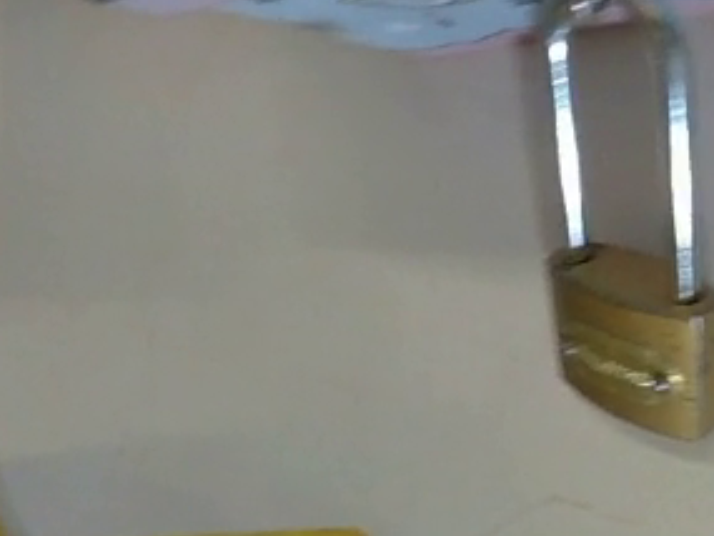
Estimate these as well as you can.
farther from viewpoint the spot at pixel 367,88 vs the spot at pixel 549,78: The spot at pixel 367,88
range to the spot at pixel 294,108: 249 millimetres
the spot at pixel 216,106 vs the spot at pixel 66,396 nearer: The spot at pixel 216,106
camera range to the spot at pixel 682,359: 143 millimetres
the spot at pixel 367,88–the spot at pixel 412,266 distance: 43 millimetres
measured depth of the spot at pixel 412,266: 216 millimetres
